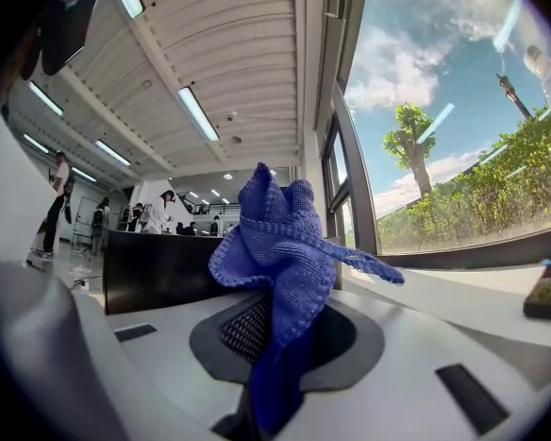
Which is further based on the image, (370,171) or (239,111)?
(239,111)

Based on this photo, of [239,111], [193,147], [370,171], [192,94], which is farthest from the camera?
[193,147]

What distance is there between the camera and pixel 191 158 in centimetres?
350.2

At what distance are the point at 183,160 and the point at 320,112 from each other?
377.2cm

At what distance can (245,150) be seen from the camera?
3.340m

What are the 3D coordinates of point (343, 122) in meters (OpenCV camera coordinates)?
(0.614, -0.903, 1.053)

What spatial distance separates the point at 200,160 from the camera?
3.613 m

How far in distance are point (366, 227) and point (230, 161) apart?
372.9 cm

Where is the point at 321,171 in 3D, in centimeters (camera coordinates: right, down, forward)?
(68.6, -74.3, 201.1)

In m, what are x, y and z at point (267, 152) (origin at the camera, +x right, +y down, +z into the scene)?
(-0.225, -1.726, 3.416)

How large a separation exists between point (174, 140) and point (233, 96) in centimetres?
194.2

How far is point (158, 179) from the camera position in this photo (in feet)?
13.153

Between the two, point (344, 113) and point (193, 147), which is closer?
point (344, 113)

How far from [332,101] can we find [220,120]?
7.436 feet

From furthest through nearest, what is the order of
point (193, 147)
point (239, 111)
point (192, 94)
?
1. point (193, 147)
2. point (239, 111)
3. point (192, 94)

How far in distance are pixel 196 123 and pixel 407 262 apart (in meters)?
3.217

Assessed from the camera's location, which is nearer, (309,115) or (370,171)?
(370,171)

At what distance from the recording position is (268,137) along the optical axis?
114.42 inches

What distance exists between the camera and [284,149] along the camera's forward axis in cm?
328.9

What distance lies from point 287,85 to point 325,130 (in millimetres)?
1076

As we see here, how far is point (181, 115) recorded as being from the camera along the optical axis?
7.170 ft

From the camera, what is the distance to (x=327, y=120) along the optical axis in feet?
4.672

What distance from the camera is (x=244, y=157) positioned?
3.580 meters
